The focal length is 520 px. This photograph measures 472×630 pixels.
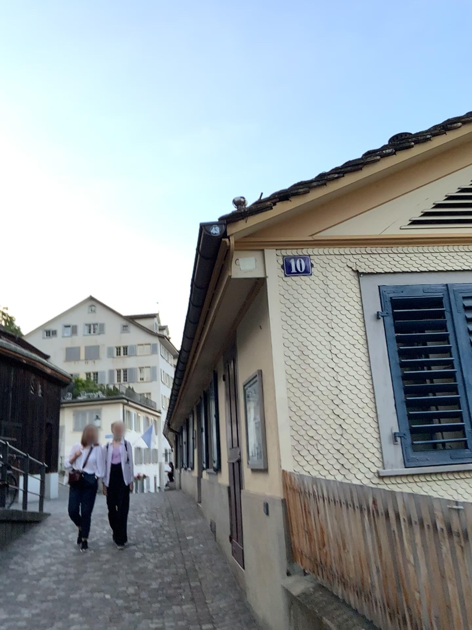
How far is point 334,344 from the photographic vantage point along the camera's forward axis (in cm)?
370

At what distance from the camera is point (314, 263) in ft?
12.7

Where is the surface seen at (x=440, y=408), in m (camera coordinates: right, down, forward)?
(1.46, 0.71, 3.73)

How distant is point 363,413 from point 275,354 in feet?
2.36

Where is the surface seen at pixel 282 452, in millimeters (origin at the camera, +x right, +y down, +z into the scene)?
(312, 944, 3432)

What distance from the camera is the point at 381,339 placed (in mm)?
3711

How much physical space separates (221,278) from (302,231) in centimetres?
74

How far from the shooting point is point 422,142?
13.0 ft

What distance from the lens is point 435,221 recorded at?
3986 mm

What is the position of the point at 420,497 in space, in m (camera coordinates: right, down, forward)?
(0.62, 0.63, 1.75)

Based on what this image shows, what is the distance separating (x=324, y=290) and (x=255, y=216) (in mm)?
727

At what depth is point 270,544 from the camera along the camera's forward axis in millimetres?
3441

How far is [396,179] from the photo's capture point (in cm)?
412

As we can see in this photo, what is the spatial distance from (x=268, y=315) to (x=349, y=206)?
109 cm

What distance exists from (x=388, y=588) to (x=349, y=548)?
1.29ft

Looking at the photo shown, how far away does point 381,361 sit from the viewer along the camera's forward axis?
12.0ft

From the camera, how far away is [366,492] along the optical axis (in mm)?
2105
